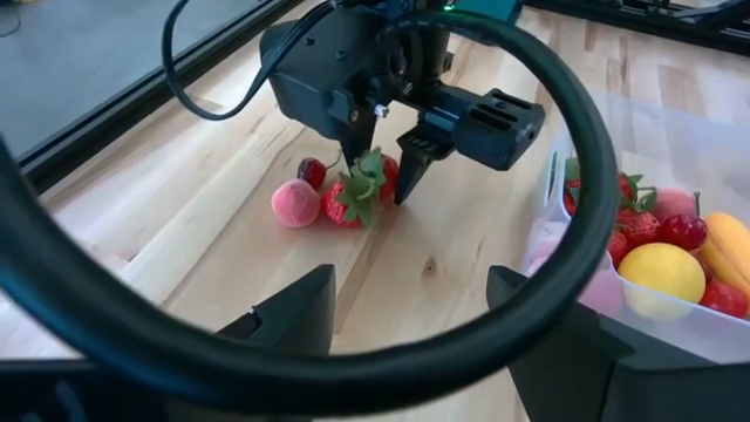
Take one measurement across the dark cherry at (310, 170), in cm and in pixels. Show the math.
Physical size: about 2.2 cm
Edge pixels: (300, 163), (324, 180)
Apparent size = sqrt((324 - 300)^2 + (180 - 163)^2) = 29 px
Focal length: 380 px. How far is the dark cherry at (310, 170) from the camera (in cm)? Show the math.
Depth = focal length * physical size / apparent size = 380 * 2.2 / 29 = 28.8 cm
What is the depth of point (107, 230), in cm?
25.6
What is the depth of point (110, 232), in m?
0.26
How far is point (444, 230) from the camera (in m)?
0.28
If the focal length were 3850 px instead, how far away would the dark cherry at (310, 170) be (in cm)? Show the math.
Depth = focal length * physical size / apparent size = 3850 * 2.2 / 29 = 292.1 cm
